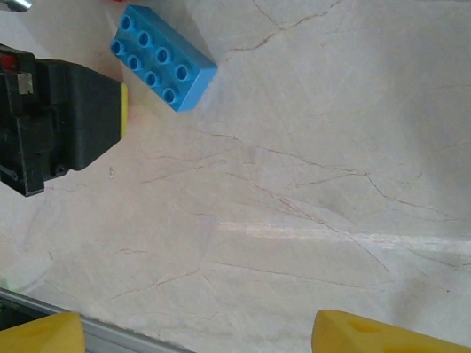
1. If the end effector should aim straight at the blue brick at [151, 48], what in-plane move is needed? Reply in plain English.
The alignment correction needed for the blue brick at [151, 48] in the gripper's own frame is 2.6 cm to the left and 6.1 cm up.
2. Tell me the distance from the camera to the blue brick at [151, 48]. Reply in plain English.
The camera sees the blue brick at [151, 48] at a depth of 20.5 cm.
